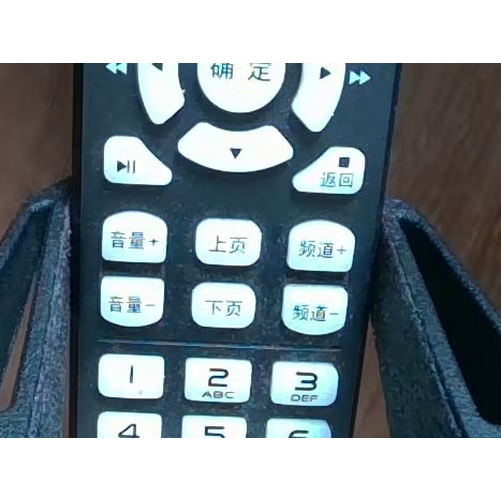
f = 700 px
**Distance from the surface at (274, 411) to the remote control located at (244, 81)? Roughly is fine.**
6 cm

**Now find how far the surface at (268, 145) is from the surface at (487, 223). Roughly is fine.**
11 cm

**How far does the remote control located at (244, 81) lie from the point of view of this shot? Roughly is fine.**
10 cm

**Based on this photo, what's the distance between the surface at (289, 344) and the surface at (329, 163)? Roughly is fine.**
3 cm

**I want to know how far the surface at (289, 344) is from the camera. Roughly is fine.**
12 cm

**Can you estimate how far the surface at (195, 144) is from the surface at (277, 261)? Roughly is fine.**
2 cm

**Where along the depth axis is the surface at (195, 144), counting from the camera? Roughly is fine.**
11 cm

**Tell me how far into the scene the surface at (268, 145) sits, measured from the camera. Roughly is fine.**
11 cm

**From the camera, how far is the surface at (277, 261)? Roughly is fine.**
11 cm

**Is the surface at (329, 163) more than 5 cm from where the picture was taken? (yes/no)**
Yes

